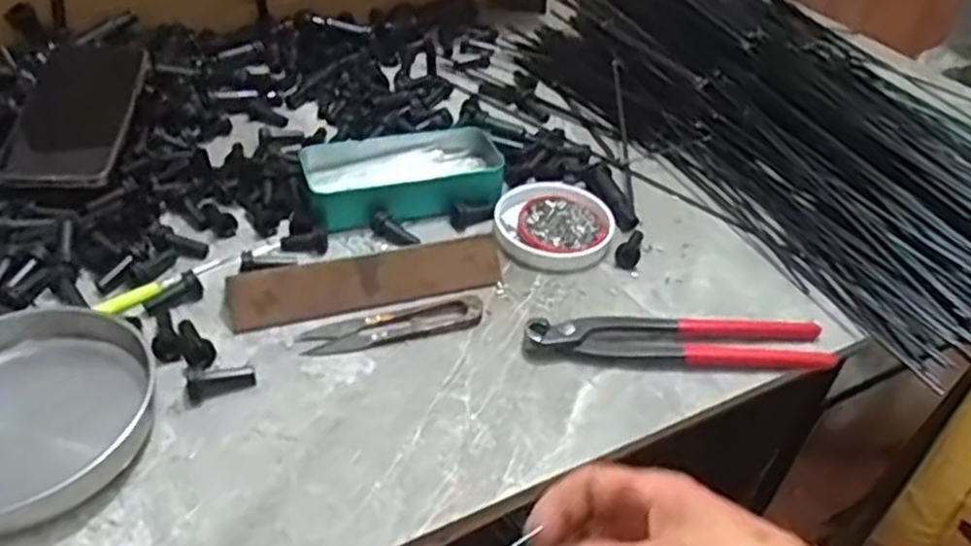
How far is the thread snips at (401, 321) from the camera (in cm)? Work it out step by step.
Endpoints: (298, 342), (483, 303)
Actual size ≈ 12.1 cm
Size in pixels = √((483 - 298)² + (342 - 303)²) = 189 px
Focal length ≈ 770 px
Depth = focal length × actual size / size in pixels = 770 × 12.1 / 189 = 49.3 cm
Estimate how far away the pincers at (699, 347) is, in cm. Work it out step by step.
Endpoints: (524, 349), (836, 355)
Actual size ≈ 19.9 cm
Size in pixels = √((836 - 524)² + (355 - 349)²) = 312 px
Depth = focal length × actual size / size in pixels = 770 × 19.9 / 312 = 49.1 cm
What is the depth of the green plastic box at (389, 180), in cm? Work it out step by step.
Endpoints: (303, 193), (505, 164)
Actual size ≈ 15.9 cm
Size in pixels = √((505 - 303)² + (193 - 164)²) = 204 px
Depth = focal length × actual size / size in pixels = 770 × 15.9 / 204 = 60.0 cm
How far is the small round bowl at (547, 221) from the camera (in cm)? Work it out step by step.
Endpoints: (494, 227), (616, 227)
Actual size ≈ 9.2 cm
Size in pixels = 616 - 494 = 122 px
Depth = focal length × actual size / size in pixels = 770 × 9.2 / 122 = 58.1 cm
